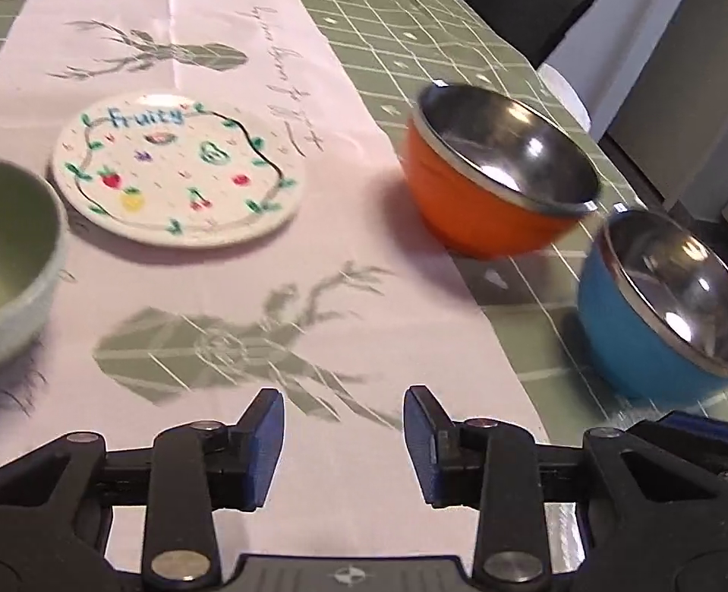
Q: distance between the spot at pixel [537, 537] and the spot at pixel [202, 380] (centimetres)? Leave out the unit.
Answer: 19
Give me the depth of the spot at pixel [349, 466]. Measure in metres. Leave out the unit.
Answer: 0.23
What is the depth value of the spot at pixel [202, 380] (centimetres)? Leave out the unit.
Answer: 23
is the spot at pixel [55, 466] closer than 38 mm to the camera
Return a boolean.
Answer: False
